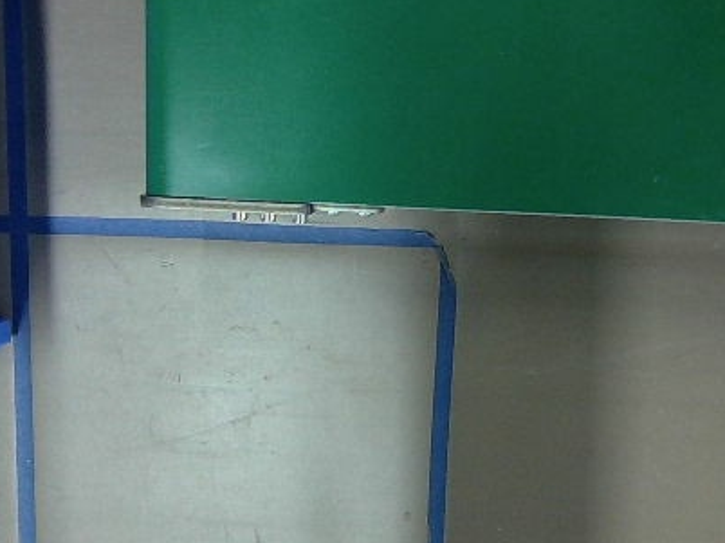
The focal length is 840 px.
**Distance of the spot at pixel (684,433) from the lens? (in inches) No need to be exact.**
about 19 inches

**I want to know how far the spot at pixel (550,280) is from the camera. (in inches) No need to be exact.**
about 18 inches

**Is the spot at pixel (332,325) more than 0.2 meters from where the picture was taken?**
yep

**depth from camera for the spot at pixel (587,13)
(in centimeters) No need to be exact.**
about 38 centimeters

